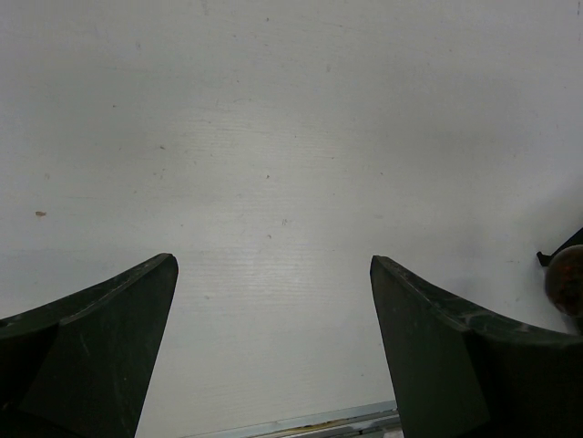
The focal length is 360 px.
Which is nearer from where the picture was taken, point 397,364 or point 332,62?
point 397,364

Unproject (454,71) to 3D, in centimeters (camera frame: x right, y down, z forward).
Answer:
(18.2, -16.2, 38.1)

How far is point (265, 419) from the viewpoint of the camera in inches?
13.92

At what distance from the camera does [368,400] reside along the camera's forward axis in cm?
39.1

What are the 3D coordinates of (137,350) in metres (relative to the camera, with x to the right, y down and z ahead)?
(-0.046, 0.040, 0.111)

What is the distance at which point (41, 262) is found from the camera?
0.28 m

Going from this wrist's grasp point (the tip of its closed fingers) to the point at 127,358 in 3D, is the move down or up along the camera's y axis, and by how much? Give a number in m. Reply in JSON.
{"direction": "down", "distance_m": 0.023}

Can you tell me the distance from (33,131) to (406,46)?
34.6 cm

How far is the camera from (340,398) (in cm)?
37.9

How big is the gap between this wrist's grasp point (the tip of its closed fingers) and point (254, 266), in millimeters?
187

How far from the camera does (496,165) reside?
0.41m

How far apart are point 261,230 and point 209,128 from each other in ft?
0.33

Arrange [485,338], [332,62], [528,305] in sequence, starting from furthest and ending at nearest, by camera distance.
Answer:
[528,305] → [332,62] → [485,338]

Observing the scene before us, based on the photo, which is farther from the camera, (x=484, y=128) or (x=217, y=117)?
(x=484, y=128)

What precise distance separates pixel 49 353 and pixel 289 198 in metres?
0.28

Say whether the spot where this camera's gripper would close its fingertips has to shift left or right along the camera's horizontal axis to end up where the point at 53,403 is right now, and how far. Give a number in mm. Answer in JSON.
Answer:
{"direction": "left", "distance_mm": 42}

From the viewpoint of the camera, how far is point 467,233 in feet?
1.35

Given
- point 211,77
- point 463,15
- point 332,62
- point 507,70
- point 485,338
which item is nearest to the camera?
point 485,338

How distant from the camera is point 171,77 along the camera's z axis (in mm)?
294

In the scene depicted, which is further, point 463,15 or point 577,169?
point 577,169

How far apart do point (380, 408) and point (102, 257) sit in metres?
0.33

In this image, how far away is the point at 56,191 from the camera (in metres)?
0.28

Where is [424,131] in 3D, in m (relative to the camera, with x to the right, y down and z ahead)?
(0.149, -0.096, 0.377)

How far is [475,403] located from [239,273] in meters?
0.27

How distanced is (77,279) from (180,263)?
0.08 m

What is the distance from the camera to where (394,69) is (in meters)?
0.36

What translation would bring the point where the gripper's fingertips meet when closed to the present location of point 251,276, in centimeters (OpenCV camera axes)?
(-2.5, 3.4, 18.4)
